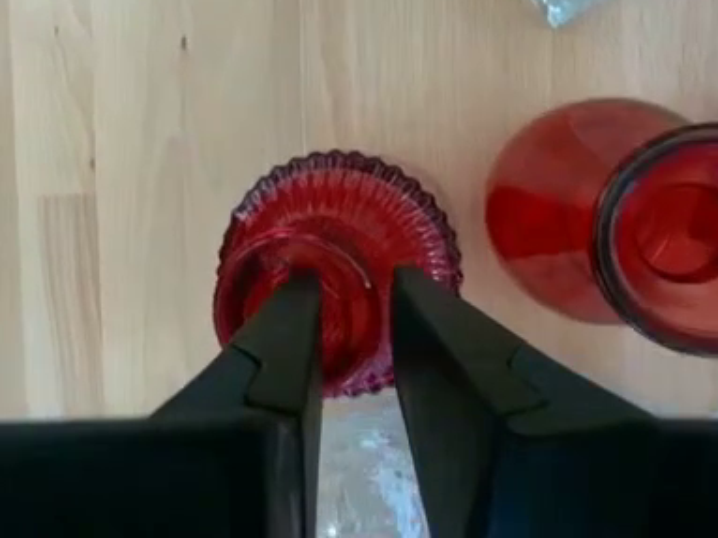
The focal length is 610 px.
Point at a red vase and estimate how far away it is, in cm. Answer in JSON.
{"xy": [673, 227], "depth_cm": 12.0}
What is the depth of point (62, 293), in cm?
31.2
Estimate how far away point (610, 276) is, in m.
0.112
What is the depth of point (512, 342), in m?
0.075
